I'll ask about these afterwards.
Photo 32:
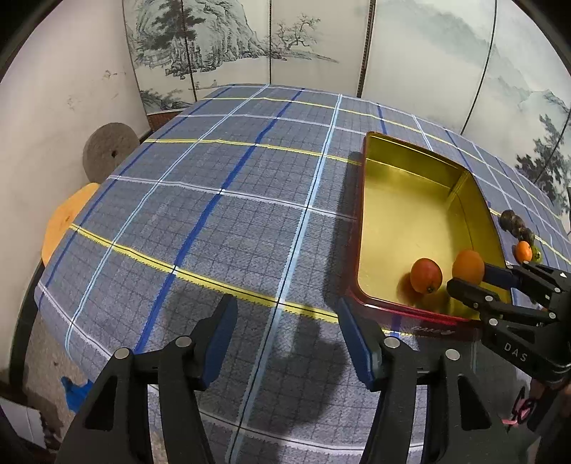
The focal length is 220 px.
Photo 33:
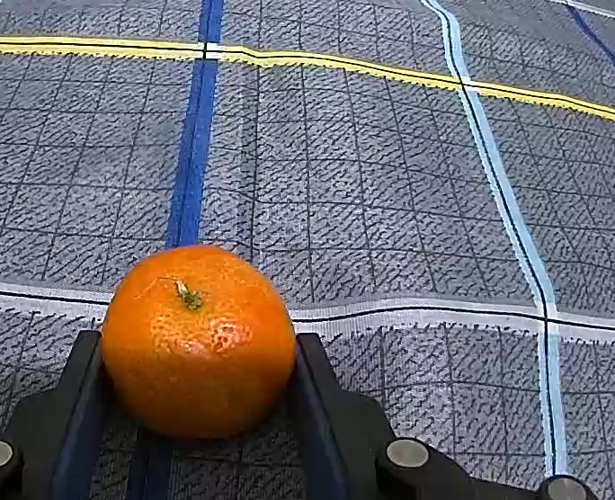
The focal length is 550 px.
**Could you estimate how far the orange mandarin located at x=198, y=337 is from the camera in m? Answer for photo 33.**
0.099

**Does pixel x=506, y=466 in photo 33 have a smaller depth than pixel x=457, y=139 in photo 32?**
Yes.

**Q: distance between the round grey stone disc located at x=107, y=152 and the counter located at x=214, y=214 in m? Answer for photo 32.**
1.406

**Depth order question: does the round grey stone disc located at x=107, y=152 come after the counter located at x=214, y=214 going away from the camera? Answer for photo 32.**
Yes.

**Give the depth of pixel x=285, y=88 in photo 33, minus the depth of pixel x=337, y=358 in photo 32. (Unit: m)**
0.041

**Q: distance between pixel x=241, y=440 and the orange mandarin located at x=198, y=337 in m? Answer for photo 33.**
0.033

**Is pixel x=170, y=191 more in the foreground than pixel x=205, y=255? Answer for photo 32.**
No.

